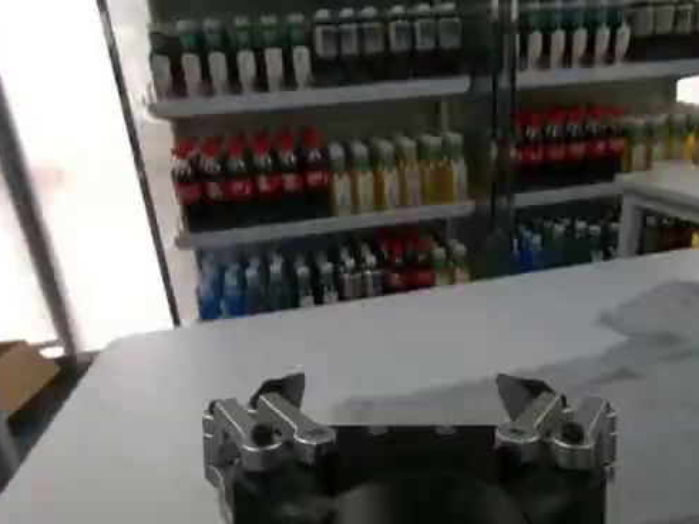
measured depth of the surface at (177, 231): 4.5 ft
depth to the surface at (134, 90): 4.3 ft
line length the surface at (591, 98) to the surface at (349, 210): 3.5 ft
sensor-to-surface at (591, 98) distance: 5.7 ft
straight-line distance the surface at (177, 231) to the surface at (692, 167): 4.7 ft
larger camera distance the surface at (349, 210) or the surface at (168, 443): the surface at (349, 210)
camera-to-surface at (44, 402) distance: 6.2 ft
